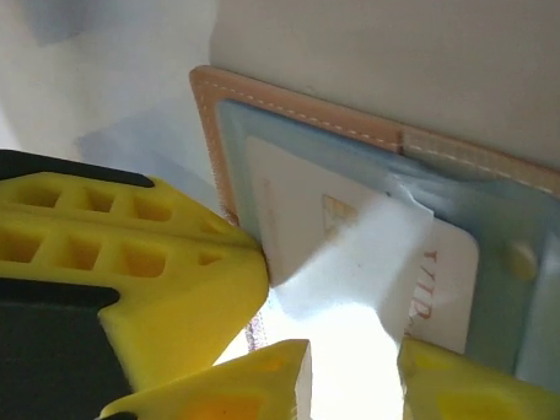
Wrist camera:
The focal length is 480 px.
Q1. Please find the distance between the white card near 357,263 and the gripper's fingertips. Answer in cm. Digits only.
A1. 2.0

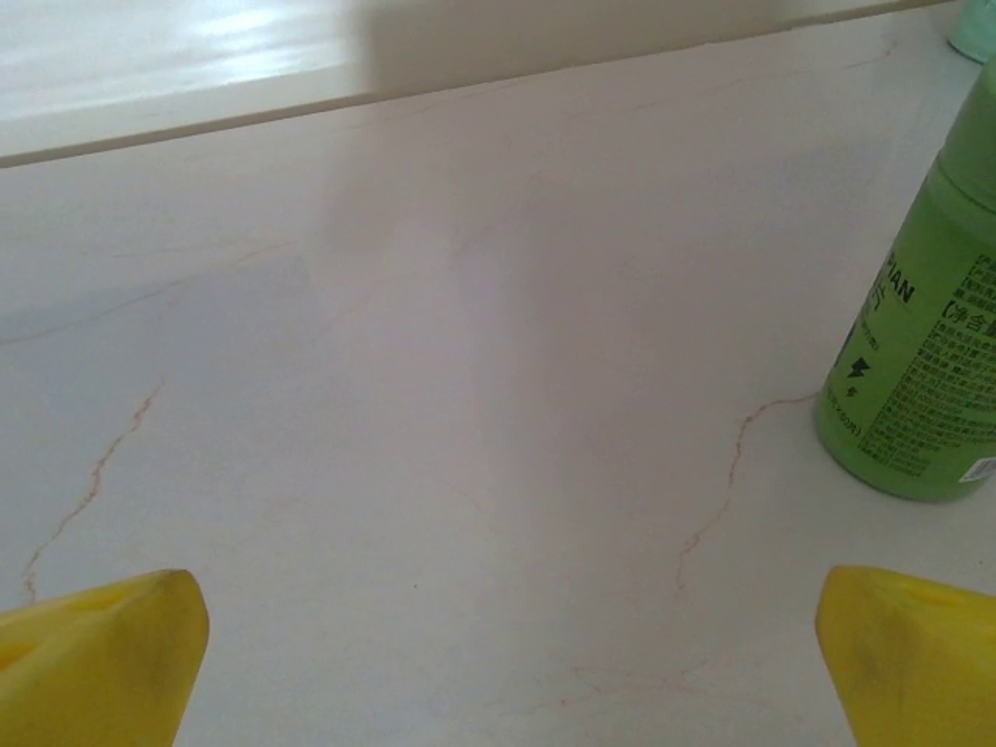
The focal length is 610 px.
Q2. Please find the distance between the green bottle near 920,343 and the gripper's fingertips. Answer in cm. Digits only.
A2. 11.7

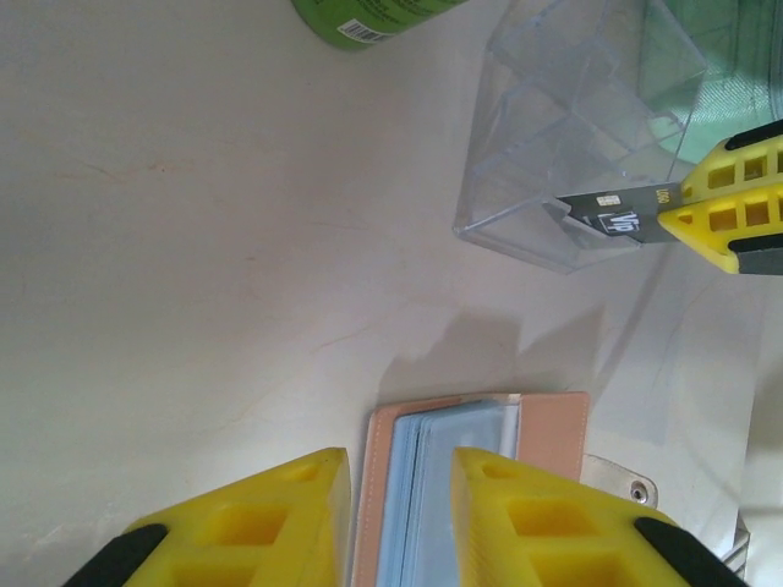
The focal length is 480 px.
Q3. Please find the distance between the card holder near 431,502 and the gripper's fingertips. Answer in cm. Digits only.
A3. 14.0

